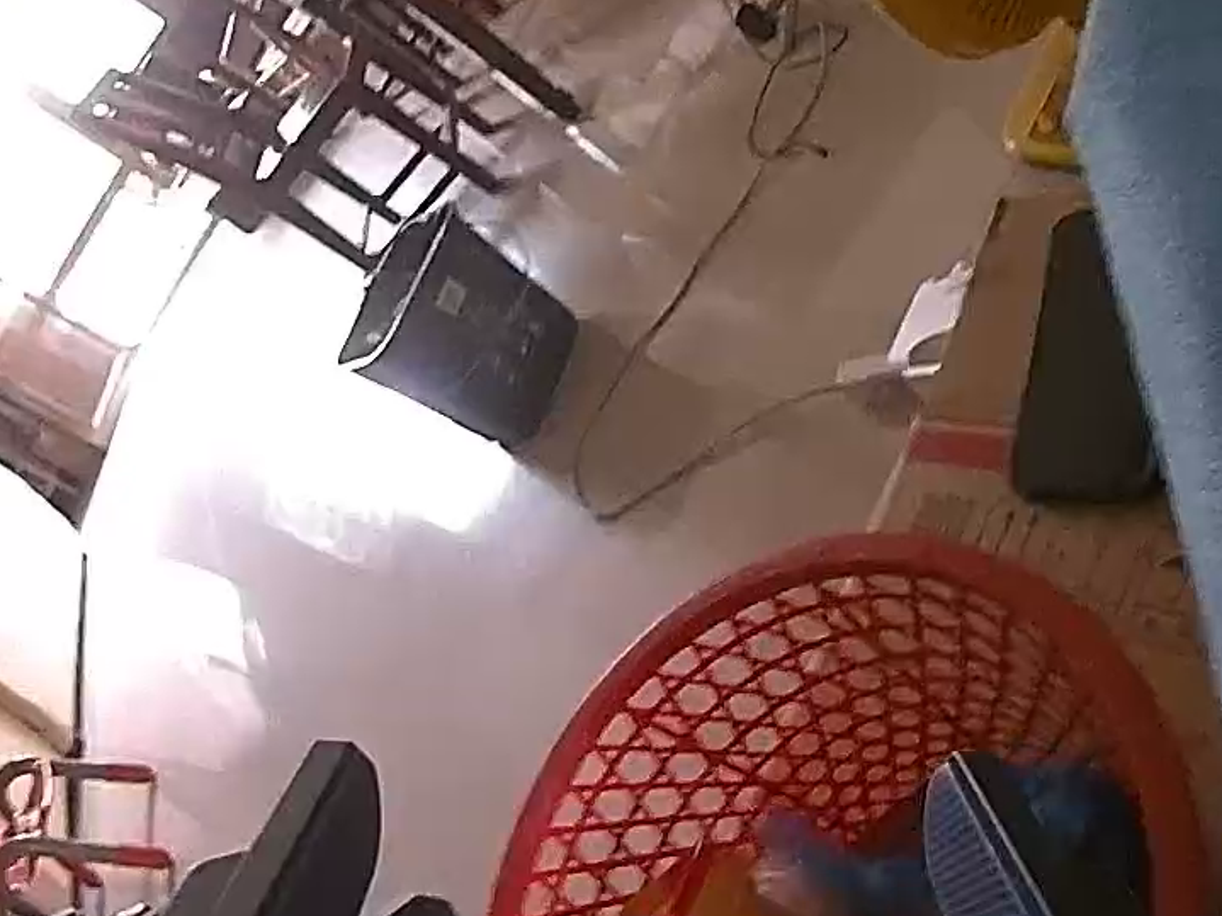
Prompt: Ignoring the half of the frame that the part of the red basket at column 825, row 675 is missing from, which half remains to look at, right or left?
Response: right

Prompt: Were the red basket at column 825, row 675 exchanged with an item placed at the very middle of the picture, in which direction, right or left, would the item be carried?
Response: right

